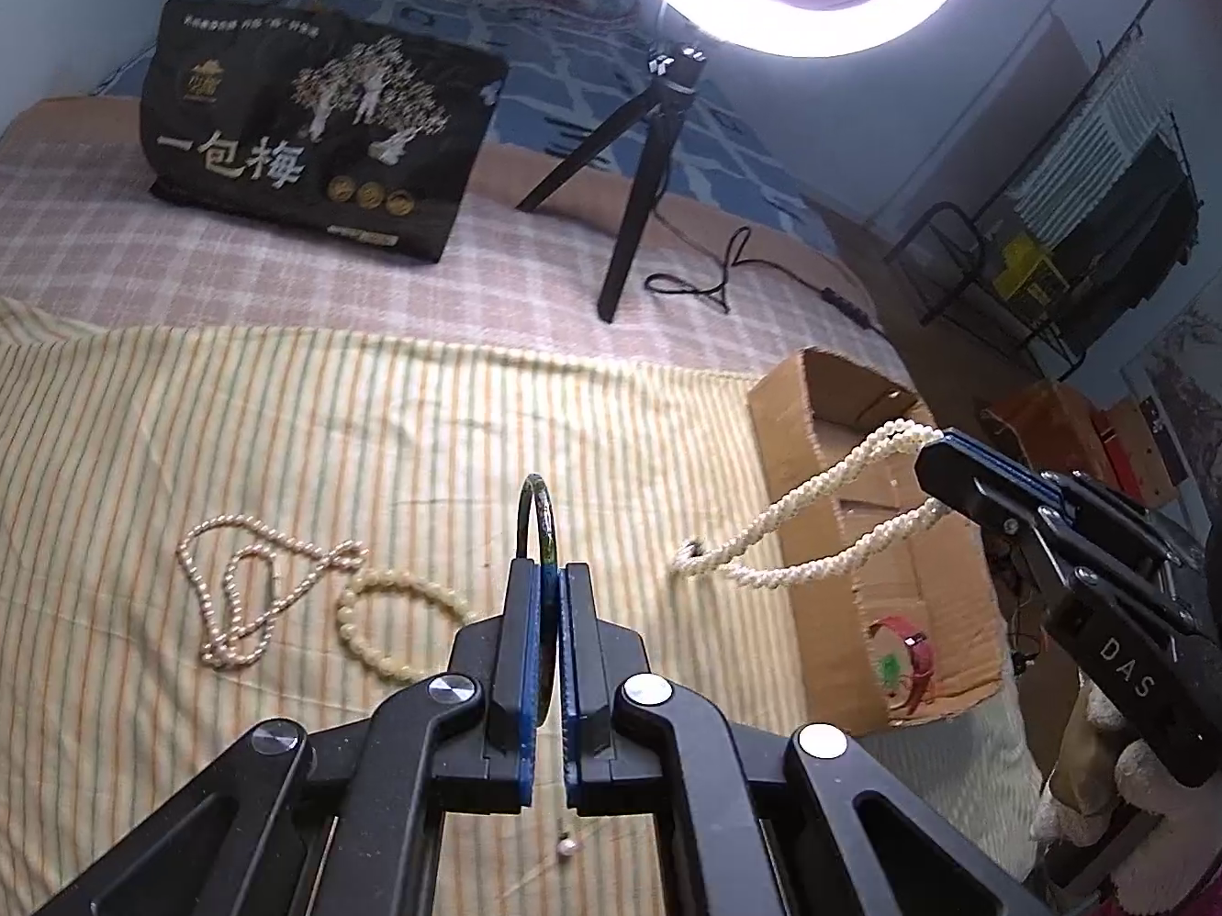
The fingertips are 12.9 centimeters off the bed.
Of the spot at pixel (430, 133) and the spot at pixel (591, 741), the spot at pixel (591, 741) is higher.
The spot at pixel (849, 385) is 4.8 centimeters above the bed.
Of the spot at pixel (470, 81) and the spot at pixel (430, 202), the spot at pixel (430, 202) is lower.
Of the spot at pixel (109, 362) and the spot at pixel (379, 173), the spot at pixel (109, 362) is lower.
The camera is 24.8 centimeters above the bed.
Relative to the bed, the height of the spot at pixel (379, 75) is 11.3 centimeters.
